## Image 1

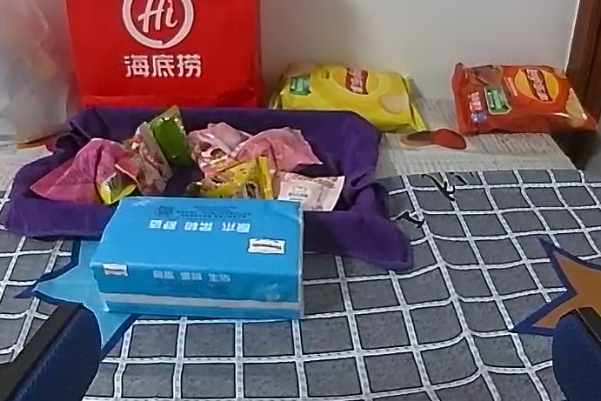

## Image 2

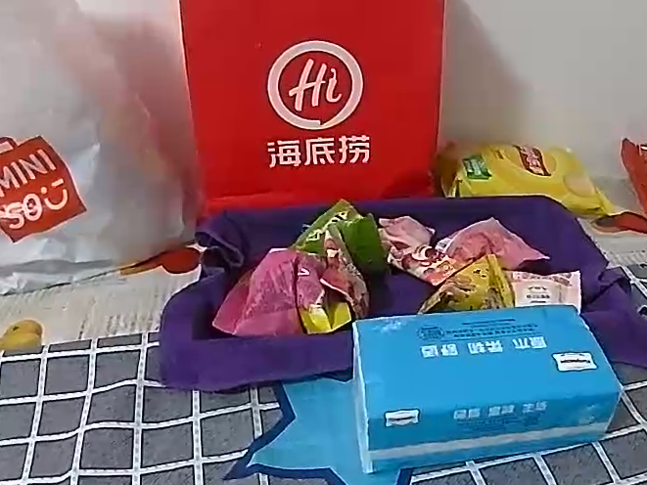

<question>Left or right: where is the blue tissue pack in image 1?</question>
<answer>Left</answer>
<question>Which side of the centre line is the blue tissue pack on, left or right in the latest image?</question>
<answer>Right</answer>
